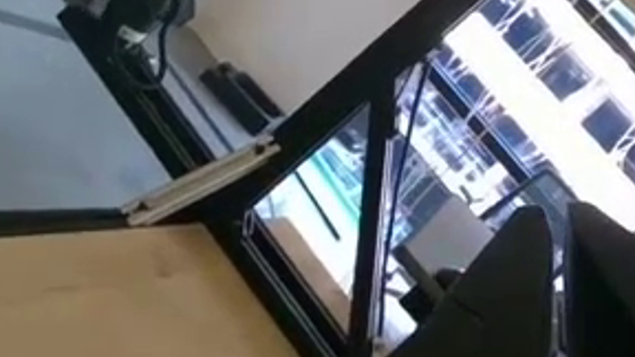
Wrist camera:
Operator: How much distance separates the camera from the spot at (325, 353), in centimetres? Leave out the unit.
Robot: 72
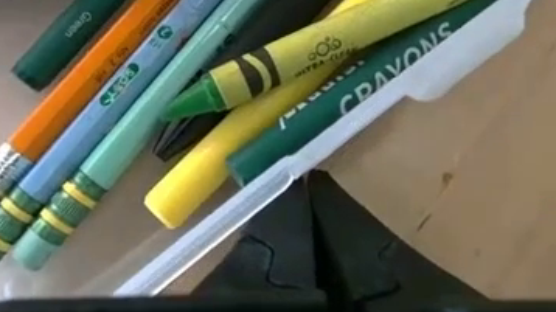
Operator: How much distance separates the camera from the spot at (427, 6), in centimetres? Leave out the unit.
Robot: 11
